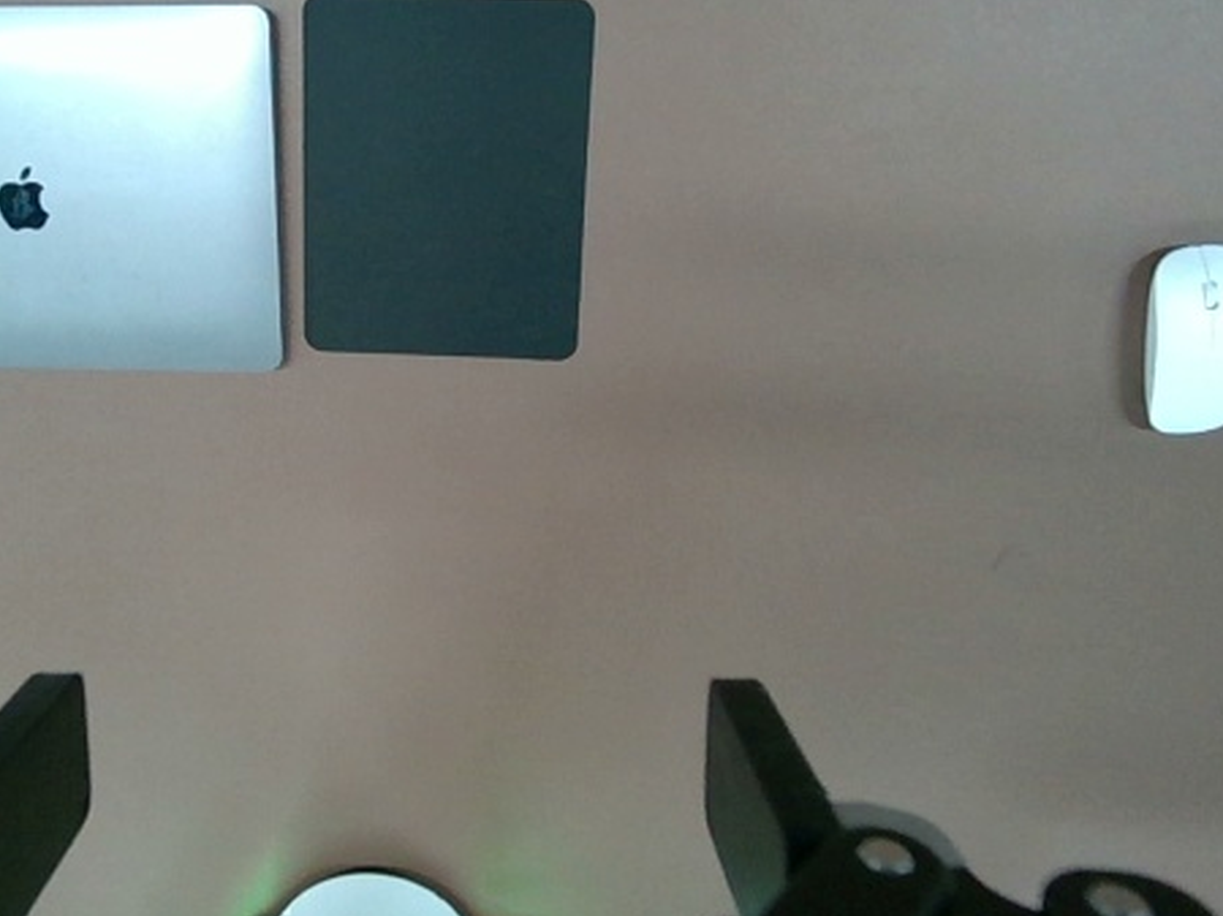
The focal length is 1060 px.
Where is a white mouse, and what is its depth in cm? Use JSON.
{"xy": [1205, 311], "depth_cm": 58.7}
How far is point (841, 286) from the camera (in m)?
0.62
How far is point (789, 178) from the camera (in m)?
0.60
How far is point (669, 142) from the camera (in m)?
0.60
